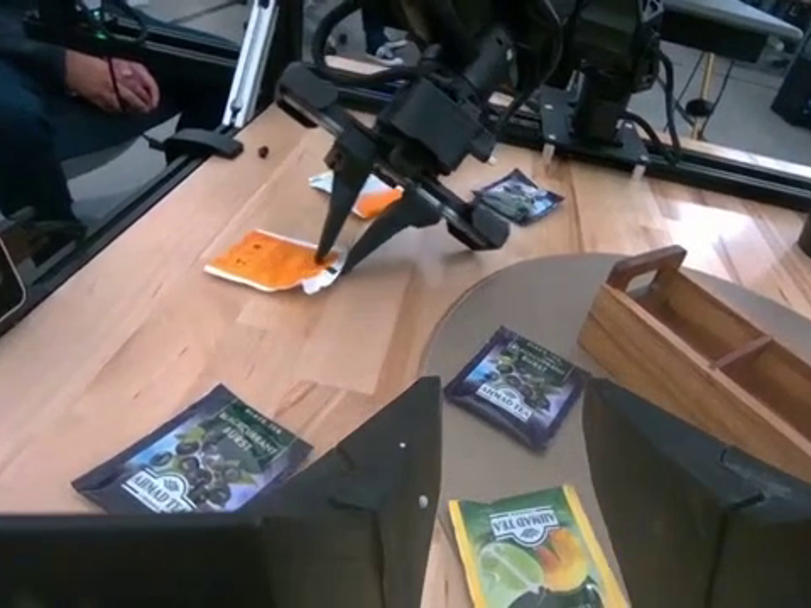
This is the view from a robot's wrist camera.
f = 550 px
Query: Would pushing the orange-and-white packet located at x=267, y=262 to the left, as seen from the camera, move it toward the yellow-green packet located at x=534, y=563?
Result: No.
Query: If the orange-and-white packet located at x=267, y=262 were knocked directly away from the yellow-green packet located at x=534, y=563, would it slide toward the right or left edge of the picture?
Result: Left.
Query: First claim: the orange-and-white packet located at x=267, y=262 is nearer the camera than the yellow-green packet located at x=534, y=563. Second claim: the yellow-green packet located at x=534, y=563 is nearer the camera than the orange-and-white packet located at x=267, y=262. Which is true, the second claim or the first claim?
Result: The second claim.
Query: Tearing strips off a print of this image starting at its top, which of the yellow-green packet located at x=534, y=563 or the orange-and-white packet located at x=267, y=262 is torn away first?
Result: The orange-and-white packet.
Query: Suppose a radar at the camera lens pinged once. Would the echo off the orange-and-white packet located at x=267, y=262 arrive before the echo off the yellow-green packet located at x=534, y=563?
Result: No.
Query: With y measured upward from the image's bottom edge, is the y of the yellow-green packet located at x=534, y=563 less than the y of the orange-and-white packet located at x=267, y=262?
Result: Yes.
